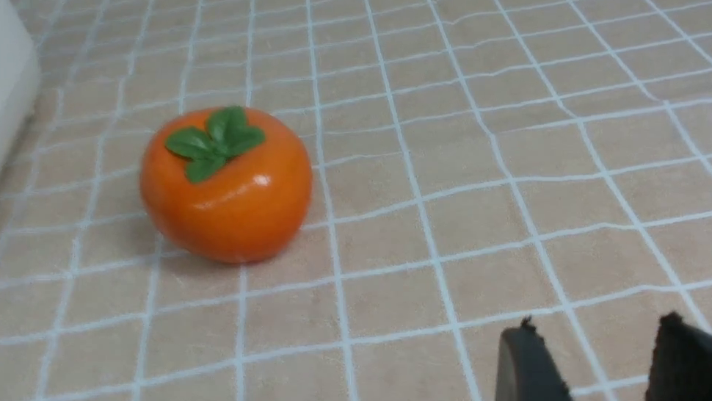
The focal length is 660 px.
Depth to the spot at (549, 41), please. A rough figure will do. Say it as you would aloud.
eighteen inches
Which one is more distant from the lens: the spot at (470, 56) or the spot at (92, 329)?
the spot at (470, 56)
Can you tell how far the spot at (233, 145) is from the camera? A rough figure will do. Say it as you would aloud.
twelve inches
What's the depth of the spot at (476, 334) in this frame? A rough figure will do. Say it as you would aloud.
eleven inches
